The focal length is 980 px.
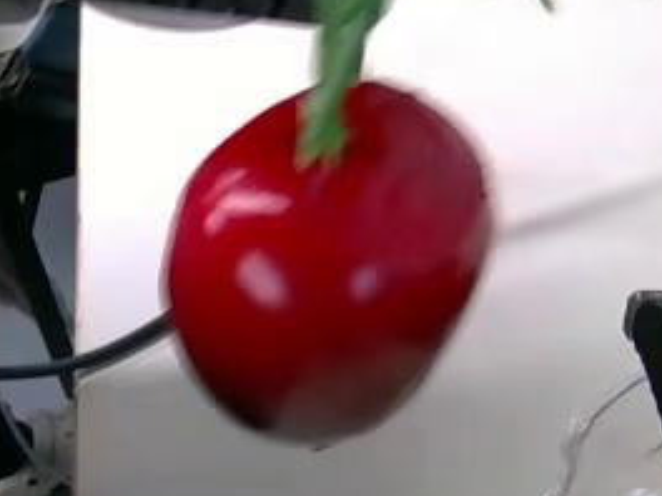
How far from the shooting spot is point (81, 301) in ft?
1.26

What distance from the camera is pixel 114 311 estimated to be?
0.38m

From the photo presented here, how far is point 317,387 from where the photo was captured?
8.3 cm

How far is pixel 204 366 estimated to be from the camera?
0.09 m

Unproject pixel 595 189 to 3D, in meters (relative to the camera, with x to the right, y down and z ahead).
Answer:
(0.083, -0.019, 0.324)

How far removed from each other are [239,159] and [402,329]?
2.0 centimetres

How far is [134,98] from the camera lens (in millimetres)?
447

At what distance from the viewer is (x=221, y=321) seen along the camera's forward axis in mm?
82

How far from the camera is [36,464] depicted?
50.42 inches

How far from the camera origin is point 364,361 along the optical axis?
82 millimetres

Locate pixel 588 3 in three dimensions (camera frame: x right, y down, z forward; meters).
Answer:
(0.093, -0.089, 0.372)

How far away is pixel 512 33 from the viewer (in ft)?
1.24

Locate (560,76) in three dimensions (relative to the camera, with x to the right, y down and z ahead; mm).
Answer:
(80, -60, 358)
